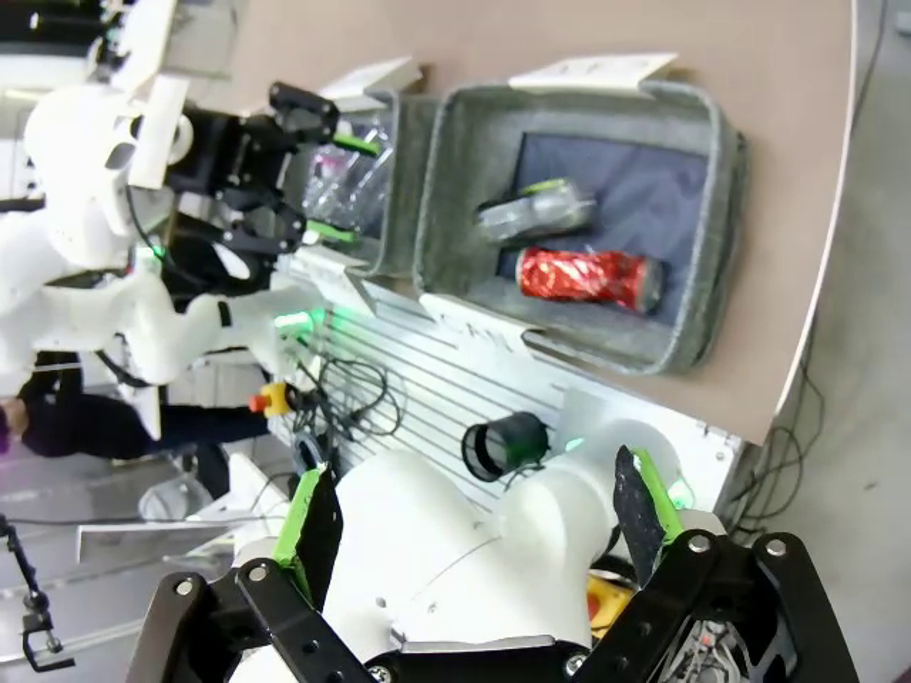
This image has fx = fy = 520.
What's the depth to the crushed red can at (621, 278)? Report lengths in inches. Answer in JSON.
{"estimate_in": 17.6}
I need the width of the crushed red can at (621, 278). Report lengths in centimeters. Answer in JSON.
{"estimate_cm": 4.4}
